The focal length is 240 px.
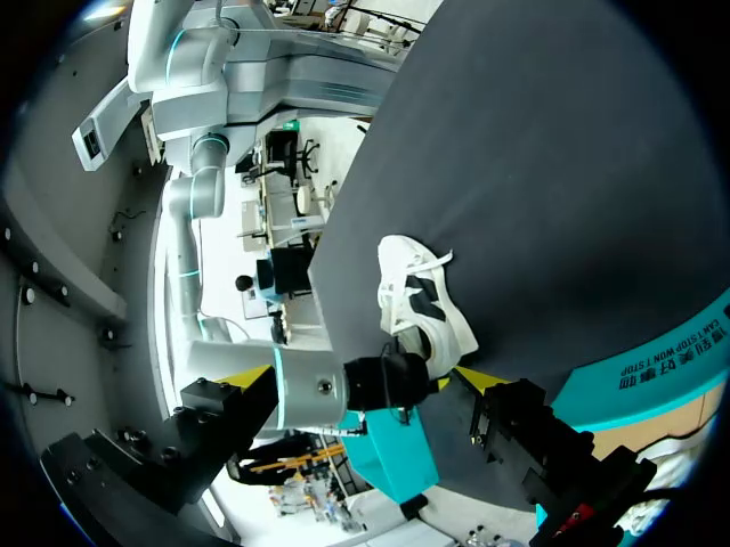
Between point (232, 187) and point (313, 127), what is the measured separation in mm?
1843

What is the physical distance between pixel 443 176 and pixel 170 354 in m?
3.580

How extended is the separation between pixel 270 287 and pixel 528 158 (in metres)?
2.278

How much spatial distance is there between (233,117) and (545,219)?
0.797 meters

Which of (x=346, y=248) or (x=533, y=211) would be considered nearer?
(x=533, y=211)

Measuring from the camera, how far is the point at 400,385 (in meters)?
0.251

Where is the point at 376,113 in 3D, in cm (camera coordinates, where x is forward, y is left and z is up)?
(50.7, -3.5, 42.2)

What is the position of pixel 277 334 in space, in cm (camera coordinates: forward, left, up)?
(294.9, 111.3, -71.7)

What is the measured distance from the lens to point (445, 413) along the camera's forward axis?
450 mm

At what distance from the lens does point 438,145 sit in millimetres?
369

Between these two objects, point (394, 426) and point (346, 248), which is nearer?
point (394, 426)

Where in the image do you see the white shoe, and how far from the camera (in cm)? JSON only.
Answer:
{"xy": [428, 309], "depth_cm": 37.9}

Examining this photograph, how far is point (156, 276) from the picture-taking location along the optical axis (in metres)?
2.483

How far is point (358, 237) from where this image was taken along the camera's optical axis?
2.292 feet

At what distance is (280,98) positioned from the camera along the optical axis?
0.589 meters

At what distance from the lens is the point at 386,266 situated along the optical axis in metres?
0.457

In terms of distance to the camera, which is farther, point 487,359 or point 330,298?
point 330,298

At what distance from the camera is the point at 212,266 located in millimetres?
3135
